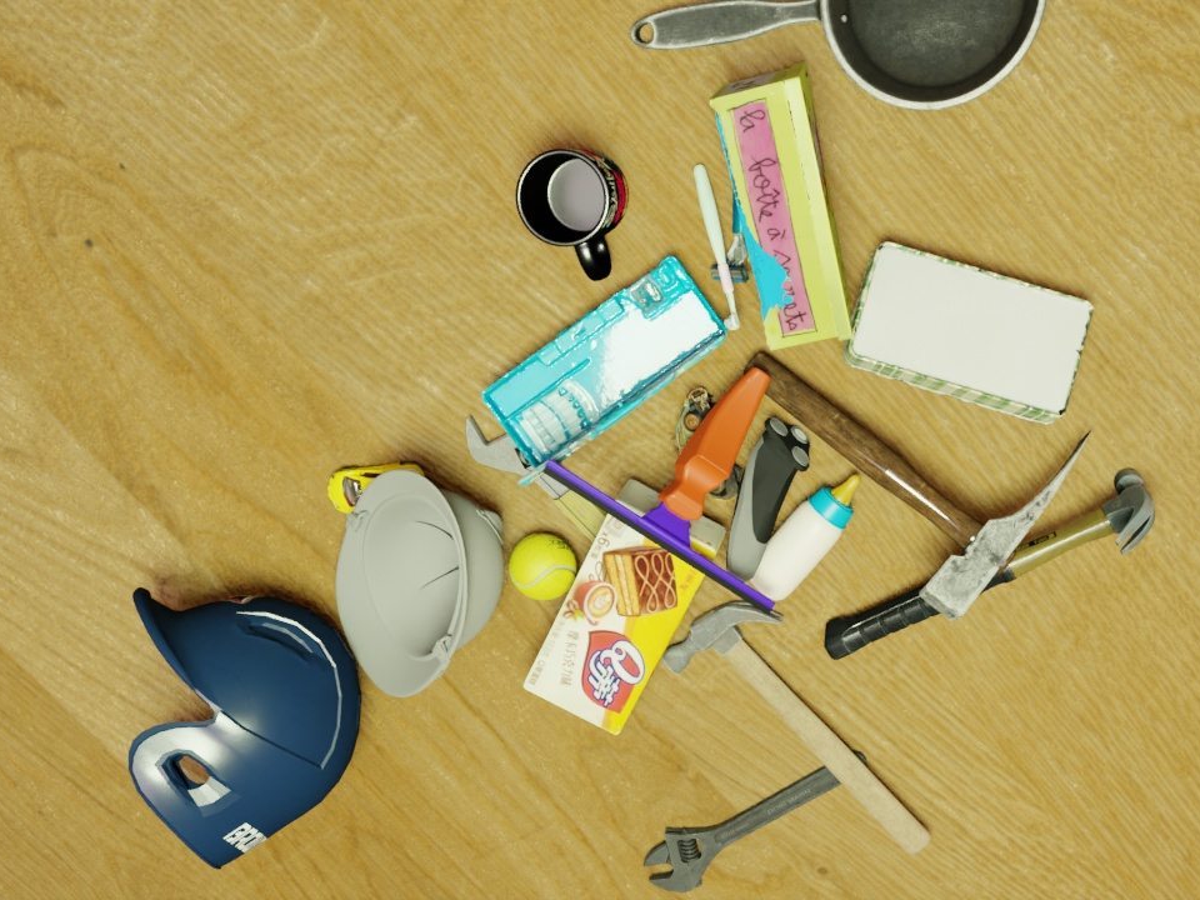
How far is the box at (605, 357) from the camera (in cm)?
104.0
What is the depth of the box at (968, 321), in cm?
103.0
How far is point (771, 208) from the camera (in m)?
0.943
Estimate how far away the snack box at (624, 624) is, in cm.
111.8
